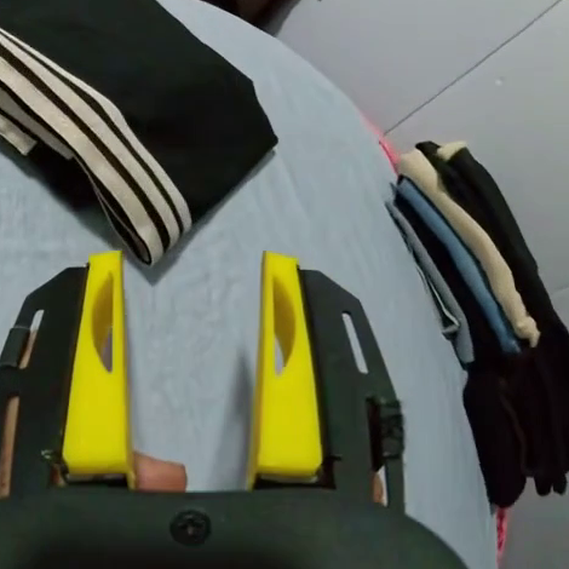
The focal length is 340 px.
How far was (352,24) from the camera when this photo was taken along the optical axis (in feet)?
2.923

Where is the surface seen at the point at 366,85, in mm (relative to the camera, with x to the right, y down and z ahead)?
(280, -595, 944)

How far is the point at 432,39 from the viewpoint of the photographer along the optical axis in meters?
0.779

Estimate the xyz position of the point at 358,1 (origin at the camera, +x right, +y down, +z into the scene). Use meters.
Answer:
(0.292, -0.857, 0.848)

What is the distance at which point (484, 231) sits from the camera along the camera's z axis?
0.495m

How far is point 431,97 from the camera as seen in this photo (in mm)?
849

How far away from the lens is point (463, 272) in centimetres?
53.1

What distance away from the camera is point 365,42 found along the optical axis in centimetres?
89.5

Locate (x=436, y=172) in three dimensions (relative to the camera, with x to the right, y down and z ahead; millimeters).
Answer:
(249, -169, 510)

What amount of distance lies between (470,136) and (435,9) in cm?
37.0

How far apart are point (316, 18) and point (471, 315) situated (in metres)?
1.024

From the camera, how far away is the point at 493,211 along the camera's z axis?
0.497m

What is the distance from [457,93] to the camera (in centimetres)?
80.2

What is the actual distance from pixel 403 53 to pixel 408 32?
68 millimetres

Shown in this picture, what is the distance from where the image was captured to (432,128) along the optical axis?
87.8 centimetres

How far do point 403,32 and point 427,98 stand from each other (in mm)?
211
